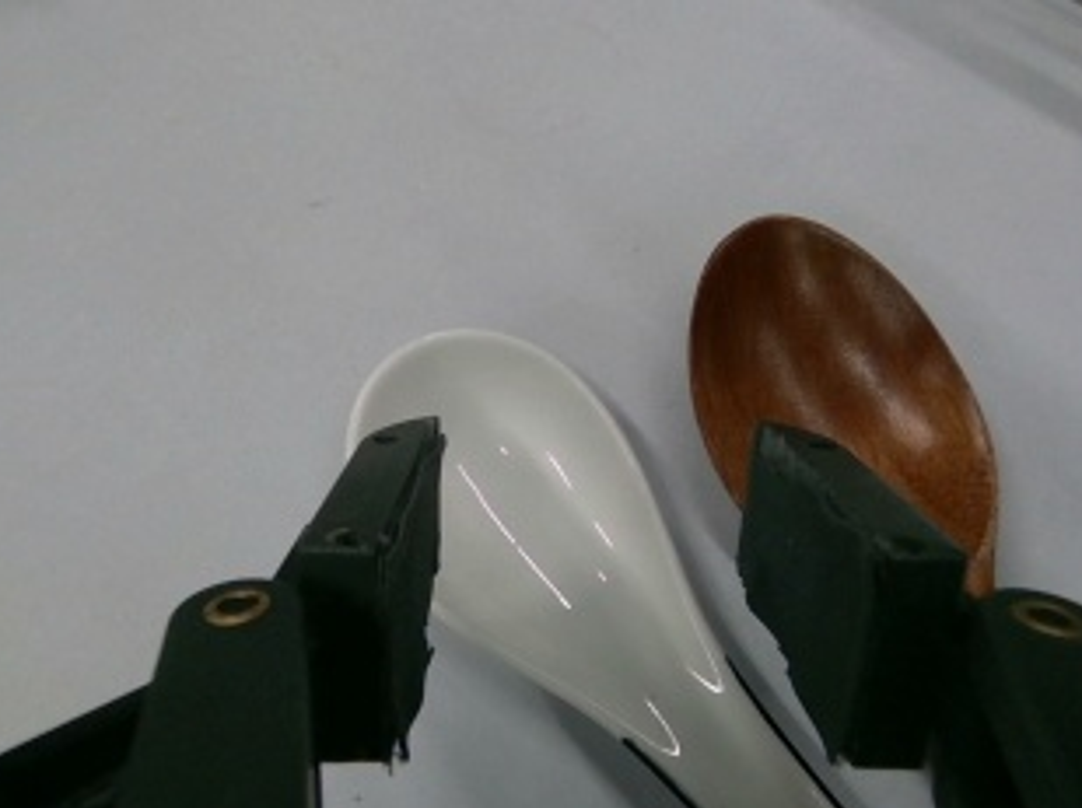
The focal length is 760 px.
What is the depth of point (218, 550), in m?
0.14
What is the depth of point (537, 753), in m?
0.12
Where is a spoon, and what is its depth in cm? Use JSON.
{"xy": [821, 355], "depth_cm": 12.3}
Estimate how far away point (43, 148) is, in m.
0.19
